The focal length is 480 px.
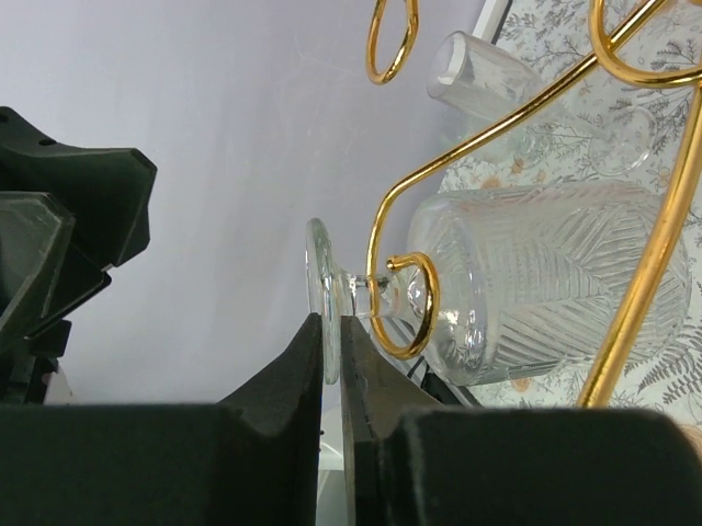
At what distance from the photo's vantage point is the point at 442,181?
73.3 cm

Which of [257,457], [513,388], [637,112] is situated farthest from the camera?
[513,388]

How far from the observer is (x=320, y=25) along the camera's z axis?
0.639m

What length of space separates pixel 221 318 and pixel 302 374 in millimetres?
697

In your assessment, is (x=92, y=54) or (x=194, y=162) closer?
(x=92, y=54)

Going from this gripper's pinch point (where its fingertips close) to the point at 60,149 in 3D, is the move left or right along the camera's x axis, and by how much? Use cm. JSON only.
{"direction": "left", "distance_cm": 12.3}

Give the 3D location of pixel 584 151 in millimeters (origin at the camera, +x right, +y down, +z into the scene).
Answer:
(244, -117, 504)

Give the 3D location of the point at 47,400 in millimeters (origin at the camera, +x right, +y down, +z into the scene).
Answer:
(-232, 105, 351)

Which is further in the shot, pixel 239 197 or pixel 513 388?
pixel 239 197

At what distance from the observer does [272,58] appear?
2.086 ft

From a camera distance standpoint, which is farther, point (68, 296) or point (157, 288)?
point (157, 288)

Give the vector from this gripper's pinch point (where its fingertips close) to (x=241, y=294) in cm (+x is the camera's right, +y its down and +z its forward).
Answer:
(-16.9, 3.0, 60.4)

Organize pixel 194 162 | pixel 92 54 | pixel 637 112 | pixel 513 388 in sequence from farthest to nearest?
pixel 194 162 → pixel 92 54 → pixel 513 388 → pixel 637 112

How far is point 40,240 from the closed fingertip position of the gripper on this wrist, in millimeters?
107

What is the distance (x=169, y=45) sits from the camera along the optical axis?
59.2cm

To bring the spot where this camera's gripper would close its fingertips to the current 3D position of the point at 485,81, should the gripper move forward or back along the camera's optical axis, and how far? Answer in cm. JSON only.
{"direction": "forward", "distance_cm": 24.2}

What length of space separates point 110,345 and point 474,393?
54.2 centimetres

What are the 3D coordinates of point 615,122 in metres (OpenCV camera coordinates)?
(0.261, -0.139, 0.474)

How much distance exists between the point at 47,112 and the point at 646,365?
0.708 m

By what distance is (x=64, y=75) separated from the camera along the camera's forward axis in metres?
0.569

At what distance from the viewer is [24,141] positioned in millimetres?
219

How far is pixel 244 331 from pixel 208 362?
7.9 centimetres

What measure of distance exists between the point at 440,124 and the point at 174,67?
0.396 m

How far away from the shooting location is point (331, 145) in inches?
27.84

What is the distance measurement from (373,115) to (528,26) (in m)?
0.233

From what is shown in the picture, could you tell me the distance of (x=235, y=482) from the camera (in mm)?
31

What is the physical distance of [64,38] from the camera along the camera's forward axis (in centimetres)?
55.4
